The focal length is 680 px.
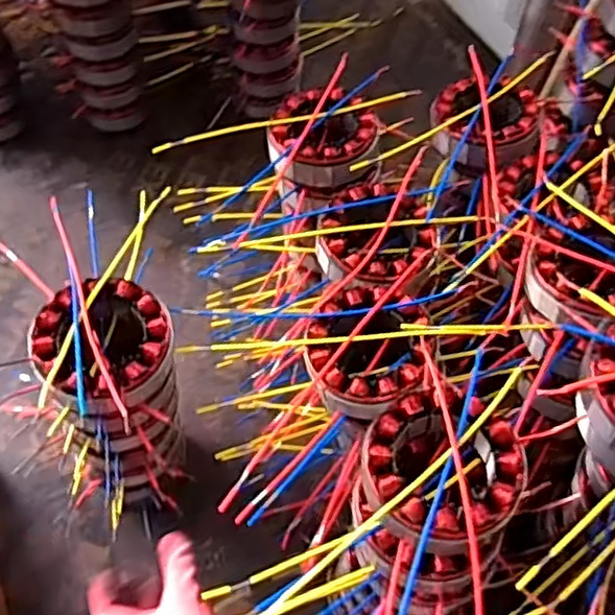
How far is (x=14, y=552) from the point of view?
63.4 centimetres

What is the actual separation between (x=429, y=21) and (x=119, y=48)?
440 mm

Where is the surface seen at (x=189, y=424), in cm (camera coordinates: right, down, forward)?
(-11.5, 11.4, 67.4)

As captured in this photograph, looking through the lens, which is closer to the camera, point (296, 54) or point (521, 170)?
point (521, 170)

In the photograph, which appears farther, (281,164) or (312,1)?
(312,1)

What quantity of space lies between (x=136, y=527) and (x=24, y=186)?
1.421 feet

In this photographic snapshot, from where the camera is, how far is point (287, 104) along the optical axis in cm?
54.0

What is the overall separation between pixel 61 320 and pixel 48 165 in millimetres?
455

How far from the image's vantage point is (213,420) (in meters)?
0.686

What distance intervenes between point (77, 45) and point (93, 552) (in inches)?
20.49

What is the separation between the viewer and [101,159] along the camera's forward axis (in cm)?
83.2

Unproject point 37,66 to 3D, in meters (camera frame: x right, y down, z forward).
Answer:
(-0.350, -0.313, 0.877)

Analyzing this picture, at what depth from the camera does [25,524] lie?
0.643 meters

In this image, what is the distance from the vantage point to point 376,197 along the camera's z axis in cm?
50.2

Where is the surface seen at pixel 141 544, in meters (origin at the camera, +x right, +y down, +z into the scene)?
(-0.144, 0.205, 0.605)

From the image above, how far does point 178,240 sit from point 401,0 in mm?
500

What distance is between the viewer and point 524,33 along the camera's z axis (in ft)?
2.287

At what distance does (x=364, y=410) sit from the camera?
435 mm

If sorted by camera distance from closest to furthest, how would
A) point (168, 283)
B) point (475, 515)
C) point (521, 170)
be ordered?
point (475, 515) < point (521, 170) < point (168, 283)

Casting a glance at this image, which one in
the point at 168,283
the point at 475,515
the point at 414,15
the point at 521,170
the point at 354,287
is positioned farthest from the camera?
the point at 414,15

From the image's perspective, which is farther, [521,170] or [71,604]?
[71,604]

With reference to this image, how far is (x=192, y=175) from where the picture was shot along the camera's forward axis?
32.56 inches

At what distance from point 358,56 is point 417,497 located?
732 mm
